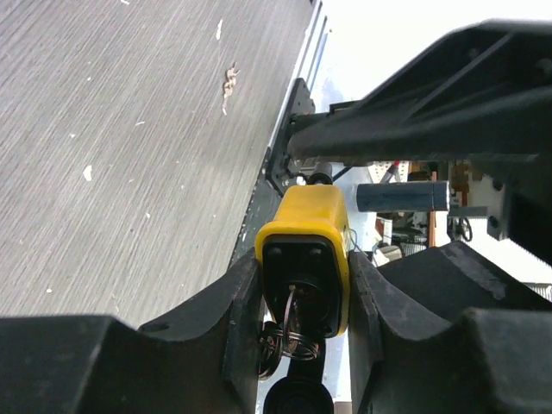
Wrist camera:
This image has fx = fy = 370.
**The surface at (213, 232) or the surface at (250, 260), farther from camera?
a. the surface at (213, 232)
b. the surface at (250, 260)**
a.

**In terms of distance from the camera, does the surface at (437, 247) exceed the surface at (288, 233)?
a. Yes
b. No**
a.

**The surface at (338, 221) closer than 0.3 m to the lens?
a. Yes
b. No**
a.

